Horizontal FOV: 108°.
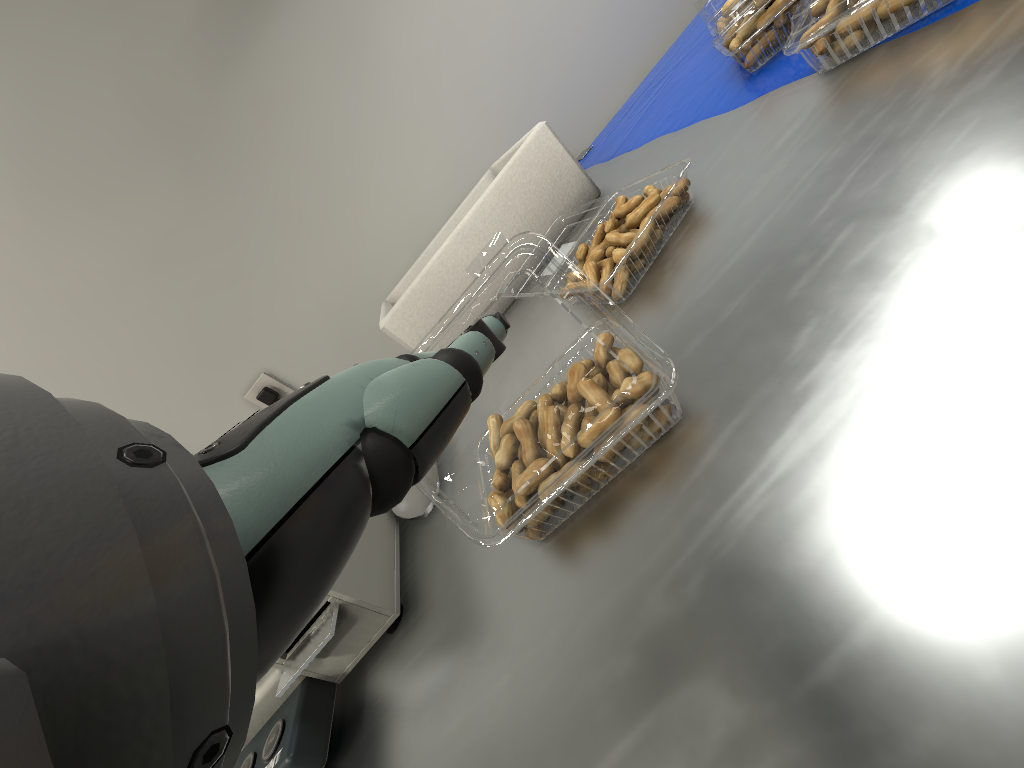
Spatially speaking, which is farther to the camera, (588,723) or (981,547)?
(588,723)

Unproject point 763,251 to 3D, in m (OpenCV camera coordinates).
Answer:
(0.190, -0.100, 0.282)

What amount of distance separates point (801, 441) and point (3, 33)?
4.250 ft

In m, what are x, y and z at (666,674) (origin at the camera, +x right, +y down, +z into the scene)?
(0.071, 0.134, 0.172)

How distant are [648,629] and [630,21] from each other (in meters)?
1.262

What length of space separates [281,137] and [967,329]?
1.067m

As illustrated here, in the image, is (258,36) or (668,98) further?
(258,36)

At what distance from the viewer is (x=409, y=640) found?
32.4 centimetres

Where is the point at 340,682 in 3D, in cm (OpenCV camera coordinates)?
(-15.7, 27.3, 34.1)

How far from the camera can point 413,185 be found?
35.28 inches

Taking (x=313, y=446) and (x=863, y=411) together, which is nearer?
(x=313, y=446)

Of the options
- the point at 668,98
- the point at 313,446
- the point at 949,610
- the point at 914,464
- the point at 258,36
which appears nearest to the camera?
the point at 313,446

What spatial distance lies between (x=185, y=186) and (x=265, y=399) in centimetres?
48.1

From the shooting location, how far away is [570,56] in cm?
89.9

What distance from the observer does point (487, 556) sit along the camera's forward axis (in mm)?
312

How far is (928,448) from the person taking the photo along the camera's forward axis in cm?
15.1

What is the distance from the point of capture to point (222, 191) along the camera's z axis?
2.624 ft

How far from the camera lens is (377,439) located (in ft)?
0.250

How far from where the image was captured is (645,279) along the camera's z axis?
0.380m

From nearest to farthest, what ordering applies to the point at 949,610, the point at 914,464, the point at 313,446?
the point at 313,446
the point at 949,610
the point at 914,464

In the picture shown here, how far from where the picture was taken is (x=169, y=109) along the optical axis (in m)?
0.736

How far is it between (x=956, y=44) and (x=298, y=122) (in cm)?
99.1

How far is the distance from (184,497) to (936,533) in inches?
8.57
